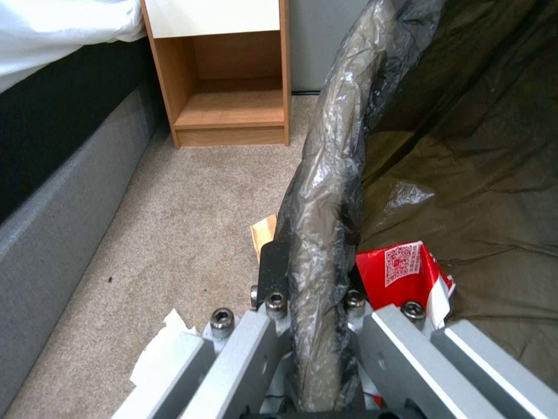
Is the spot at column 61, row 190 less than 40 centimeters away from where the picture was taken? No
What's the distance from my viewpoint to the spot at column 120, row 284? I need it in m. 0.596 meters
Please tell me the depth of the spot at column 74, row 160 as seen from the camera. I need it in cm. 59.4 centimeters
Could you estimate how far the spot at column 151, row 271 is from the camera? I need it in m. 0.610 meters
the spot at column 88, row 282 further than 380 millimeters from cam Yes
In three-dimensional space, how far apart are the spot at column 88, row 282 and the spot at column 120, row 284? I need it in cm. 7.5 centimeters
